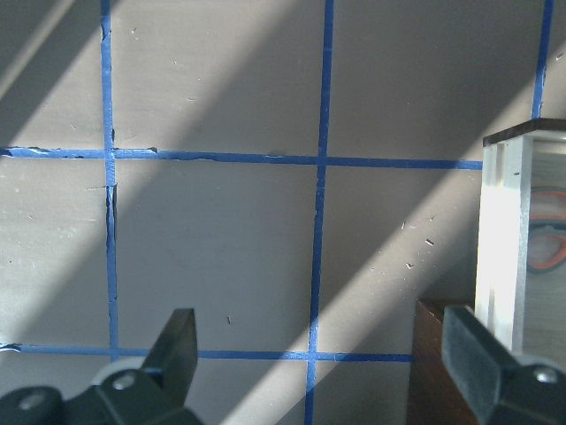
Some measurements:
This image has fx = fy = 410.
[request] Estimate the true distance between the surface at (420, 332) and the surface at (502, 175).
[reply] approx. 214 millimetres
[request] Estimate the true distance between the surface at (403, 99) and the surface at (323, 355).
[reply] approx. 312 millimetres
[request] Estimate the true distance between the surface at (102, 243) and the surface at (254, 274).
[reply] approx. 177 millimetres
